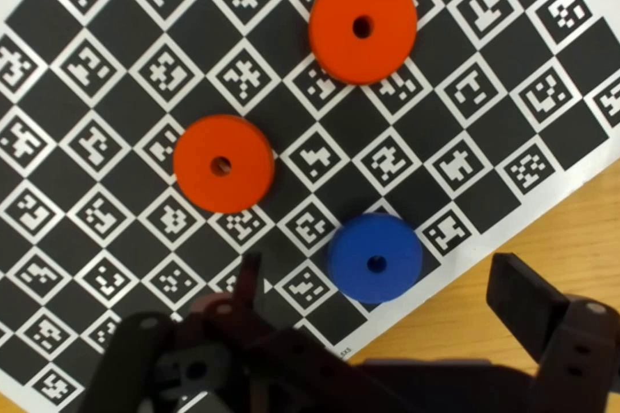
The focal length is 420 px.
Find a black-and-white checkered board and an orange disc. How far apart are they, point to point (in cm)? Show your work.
Black-and-white checkered board: pixel (453, 147), depth ≈ 16.3 cm
Orange disc: pixel (224, 158), depth ≈ 16.0 cm
Gap across the image ≈ 8.8 cm
Depth gap = 16.3 − 16.0 = 0.3 cm
Straight-line distance = √(gap across the image² + depth gap²) = √(8.8² + 0.3²) = 8.8 cm
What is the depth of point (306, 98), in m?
0.16
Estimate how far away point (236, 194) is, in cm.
15.7
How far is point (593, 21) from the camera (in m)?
0.15
